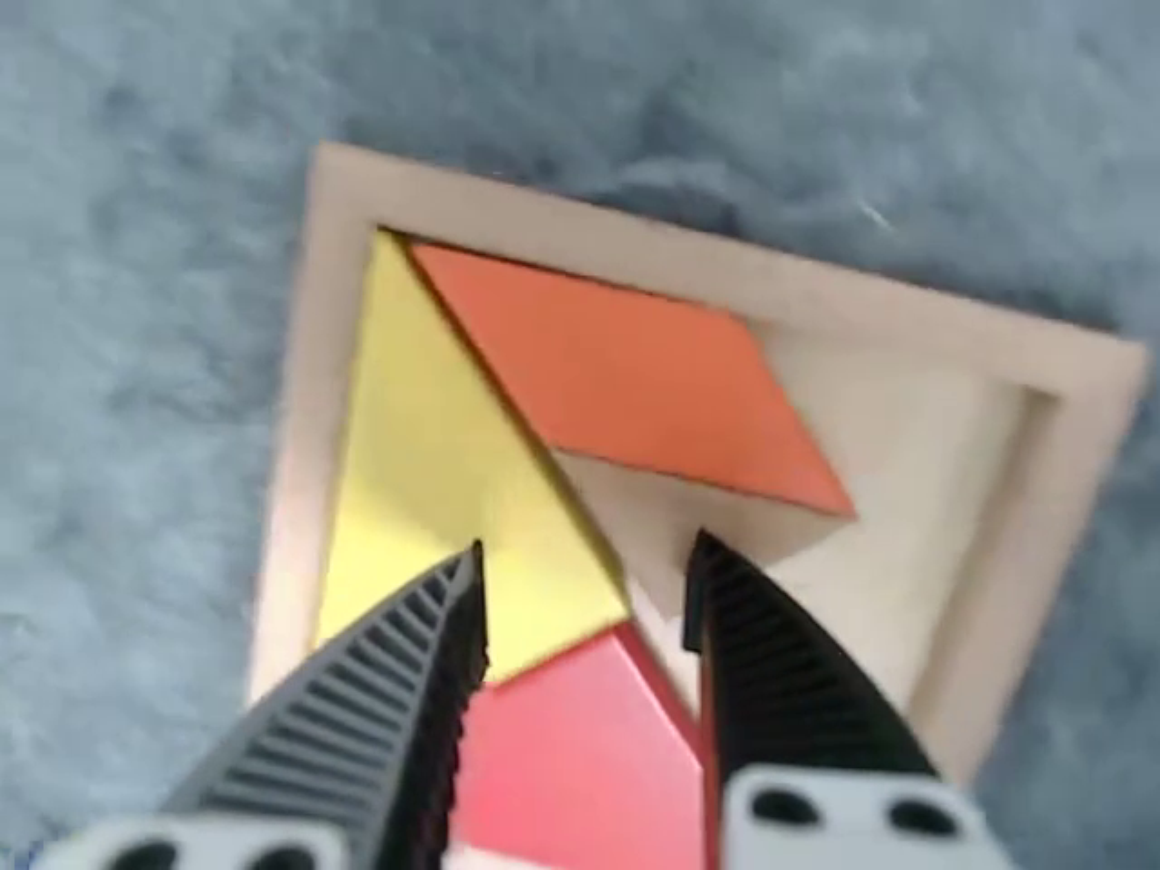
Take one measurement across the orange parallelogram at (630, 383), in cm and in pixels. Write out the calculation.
Actual size ≈ 2.6 cm
Edge pixels: (612, 462), (652, 294)
Size in the image = √((652 - 612)² + (462 - 294)²) = 173 px
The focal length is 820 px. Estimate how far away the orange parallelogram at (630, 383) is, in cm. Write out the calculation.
Depth = focal length · actual size / size in the image = 820 · 2.6 / 173 = 12.3 cm
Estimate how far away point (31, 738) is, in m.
0.16
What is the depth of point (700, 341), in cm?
12.0
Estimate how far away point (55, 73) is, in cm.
12.6
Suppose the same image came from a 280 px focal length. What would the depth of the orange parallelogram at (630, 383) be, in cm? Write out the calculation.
Depth = focal length · actual size / size in the image = 280 · 2.6 / 173 = 4.2 cm
